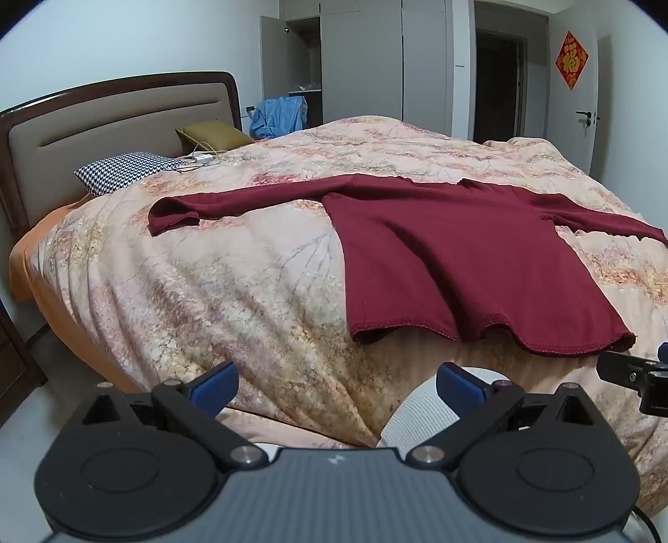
Can you see the open wardrobe? Answer yes or no.
yes

Find the headboard and give the pixel.
(105, 121)

Is the point at (84, 190) nearer the camera than the olive cushion is? Answer yes or no.
yes

Distance of the houndstooth pillow from the lens?
I'd say 0.95m.

